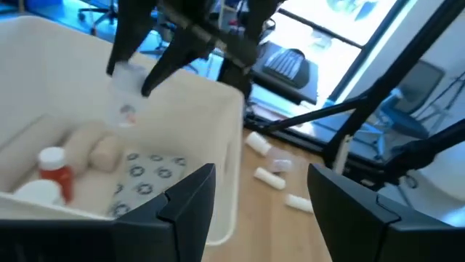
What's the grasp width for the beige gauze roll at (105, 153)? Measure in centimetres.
4.8 centimeters
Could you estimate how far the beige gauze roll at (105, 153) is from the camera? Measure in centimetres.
42.9 centimeters
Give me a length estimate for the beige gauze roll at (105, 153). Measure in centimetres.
7.4 centimeters
